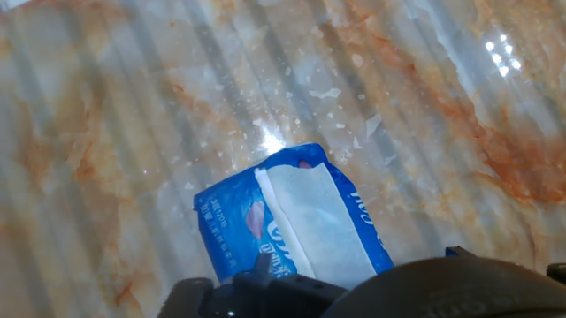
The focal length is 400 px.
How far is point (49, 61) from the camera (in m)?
0.31
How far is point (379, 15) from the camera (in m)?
0.32
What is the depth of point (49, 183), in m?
0.29
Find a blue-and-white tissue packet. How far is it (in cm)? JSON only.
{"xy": [284, 210], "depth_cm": 23.6}
